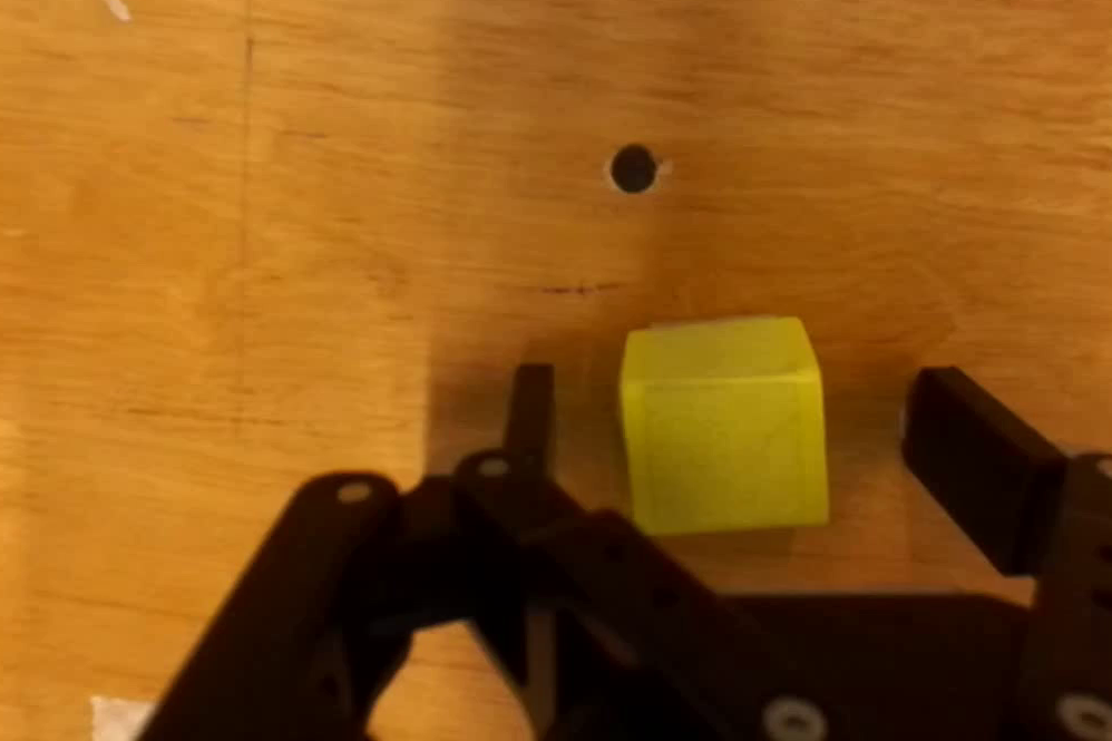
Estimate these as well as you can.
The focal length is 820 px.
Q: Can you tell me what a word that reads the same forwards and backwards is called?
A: It is called a palindrome.
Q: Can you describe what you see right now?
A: I see a yellow cube on a wooden surface, with the dark fingers of my gripper open on either side of it.
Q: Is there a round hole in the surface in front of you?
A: Yes, there is.
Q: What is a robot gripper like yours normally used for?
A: It is normally used for grasping, holding and moving objects.
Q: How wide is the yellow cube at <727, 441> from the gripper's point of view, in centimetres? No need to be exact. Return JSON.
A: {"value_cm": 4}
